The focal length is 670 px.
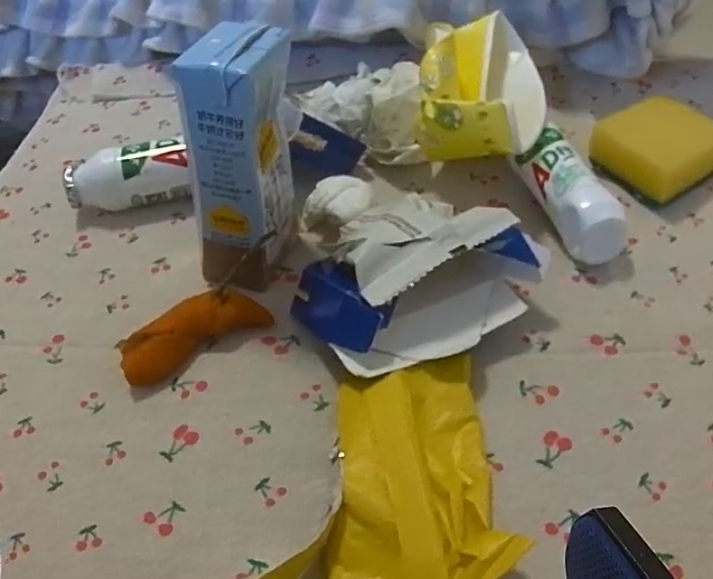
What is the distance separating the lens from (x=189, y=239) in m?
0.364

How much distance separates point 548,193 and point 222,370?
192mm

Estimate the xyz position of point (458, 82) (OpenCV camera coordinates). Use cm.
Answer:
(6.0, -11.9, 37.4)

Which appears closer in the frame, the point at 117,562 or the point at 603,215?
the point at 117,562

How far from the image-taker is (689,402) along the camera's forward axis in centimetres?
27.6

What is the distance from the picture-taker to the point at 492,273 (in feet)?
1.006

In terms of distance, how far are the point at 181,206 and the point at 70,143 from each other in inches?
5.12

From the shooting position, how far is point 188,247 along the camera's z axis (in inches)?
14.12

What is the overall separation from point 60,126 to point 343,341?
12.73 inches

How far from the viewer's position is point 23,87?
2.029ft

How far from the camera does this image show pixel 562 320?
31.5cm

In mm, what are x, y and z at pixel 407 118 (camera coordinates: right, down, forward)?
(31, -102, 393)

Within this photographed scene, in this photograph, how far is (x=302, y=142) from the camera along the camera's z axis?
0.357 meters

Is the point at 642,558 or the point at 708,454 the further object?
the point at 708,454

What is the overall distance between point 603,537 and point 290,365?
0.738ft

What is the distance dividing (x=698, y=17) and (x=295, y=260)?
5.606 feet

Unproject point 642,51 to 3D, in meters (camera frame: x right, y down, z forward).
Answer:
(0.204, -0.167, 0.424)

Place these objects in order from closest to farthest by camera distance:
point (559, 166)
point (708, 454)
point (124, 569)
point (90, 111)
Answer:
point (124, 569), point (708, 454), point (559, 166), point (90, 111)

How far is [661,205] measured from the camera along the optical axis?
37.8 centimetres

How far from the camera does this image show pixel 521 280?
30.5cm

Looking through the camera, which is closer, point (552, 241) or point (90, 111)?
point (552, 241)

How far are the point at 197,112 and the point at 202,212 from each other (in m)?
0.053

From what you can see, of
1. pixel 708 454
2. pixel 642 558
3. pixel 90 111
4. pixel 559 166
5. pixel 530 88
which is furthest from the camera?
pixel 90 111
